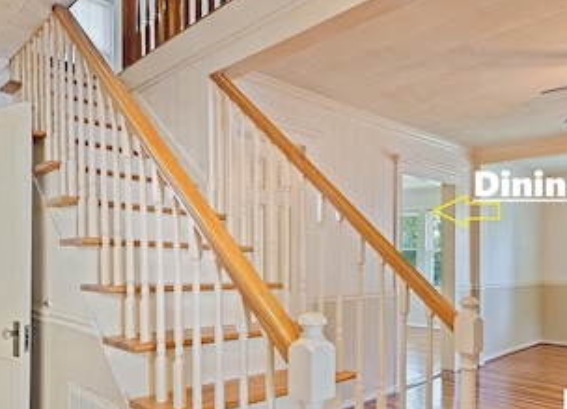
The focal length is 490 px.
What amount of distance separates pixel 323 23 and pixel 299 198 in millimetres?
863

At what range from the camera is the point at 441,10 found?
250 centimetres

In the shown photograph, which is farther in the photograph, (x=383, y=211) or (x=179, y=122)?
(x=383, y=211)

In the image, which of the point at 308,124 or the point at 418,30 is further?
the point at 308,124

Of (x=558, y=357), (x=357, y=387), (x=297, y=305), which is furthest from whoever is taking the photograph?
(x=558, y=357)

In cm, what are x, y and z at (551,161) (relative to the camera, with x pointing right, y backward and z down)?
(342, -590, -54)

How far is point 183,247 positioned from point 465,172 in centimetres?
373

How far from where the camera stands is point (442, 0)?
2.42 m

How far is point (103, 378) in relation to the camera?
2.16 meters

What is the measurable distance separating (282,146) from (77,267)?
115 centimetres

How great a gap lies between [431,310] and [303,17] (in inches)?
56.7

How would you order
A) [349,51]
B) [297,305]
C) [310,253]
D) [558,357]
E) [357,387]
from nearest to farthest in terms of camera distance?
[357,387] < [297,305] < [349,51] < [310,253] < [558,357]

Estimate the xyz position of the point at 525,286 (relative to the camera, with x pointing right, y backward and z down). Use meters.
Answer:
(3.40, -6.37, 1.15)

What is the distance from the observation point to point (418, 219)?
24.4ft

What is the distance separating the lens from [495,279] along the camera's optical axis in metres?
5.78

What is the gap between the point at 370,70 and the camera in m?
3.36

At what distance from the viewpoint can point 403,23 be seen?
2.67 meters

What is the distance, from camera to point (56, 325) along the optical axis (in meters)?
2.68

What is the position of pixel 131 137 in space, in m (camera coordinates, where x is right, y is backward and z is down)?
(-0.61, -2.21, -0.26)

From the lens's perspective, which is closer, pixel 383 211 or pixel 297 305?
pixel 297 305

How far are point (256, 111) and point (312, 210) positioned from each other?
117 centimetres

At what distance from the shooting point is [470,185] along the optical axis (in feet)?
18.0

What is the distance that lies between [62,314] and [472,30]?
263 cm
